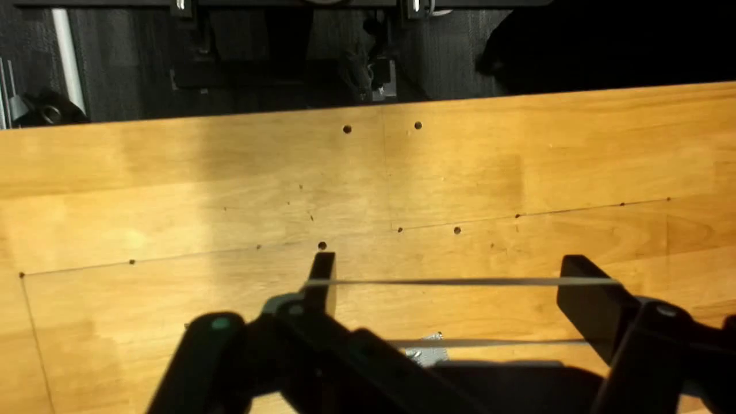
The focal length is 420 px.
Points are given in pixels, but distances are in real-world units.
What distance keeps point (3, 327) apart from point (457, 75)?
124.3cm

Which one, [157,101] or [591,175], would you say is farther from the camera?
[157,101]

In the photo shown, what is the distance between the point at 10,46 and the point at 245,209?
1183 millimetres

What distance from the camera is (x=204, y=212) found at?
44.3 cm

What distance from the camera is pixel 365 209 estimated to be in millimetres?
471

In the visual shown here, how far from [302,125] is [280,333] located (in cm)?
36.0

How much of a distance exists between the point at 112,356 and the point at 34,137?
0.234 metres

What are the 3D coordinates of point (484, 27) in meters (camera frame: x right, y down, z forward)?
(0.361, -0.574, 1.338)

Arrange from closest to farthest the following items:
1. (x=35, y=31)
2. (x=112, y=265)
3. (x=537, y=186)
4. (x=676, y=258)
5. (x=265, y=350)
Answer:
(x=265, y=350) → (x=112, y=265) → (x=537, y=186) → (x=676, y=258) → (x=35, y=31)

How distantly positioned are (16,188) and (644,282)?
2.356 feet

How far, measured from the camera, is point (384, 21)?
48.8 centimetres

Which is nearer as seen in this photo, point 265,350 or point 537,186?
point 265,350

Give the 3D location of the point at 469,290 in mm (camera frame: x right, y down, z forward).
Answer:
(119, 99, 509)

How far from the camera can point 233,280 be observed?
458 mm

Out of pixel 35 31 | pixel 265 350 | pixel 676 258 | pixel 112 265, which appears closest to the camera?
pixel 265 350

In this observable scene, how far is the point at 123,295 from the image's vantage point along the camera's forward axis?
1.445 feet

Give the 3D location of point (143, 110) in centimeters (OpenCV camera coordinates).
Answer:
(-65.7, -28.6, 122.2)

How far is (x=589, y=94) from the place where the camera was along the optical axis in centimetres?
49.3

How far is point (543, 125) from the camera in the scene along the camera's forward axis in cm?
48.9

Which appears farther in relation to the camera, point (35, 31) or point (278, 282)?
point (35, 31)

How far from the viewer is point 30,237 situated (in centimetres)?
41.8

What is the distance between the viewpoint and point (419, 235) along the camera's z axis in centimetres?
48.9

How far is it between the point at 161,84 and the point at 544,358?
1.201 m
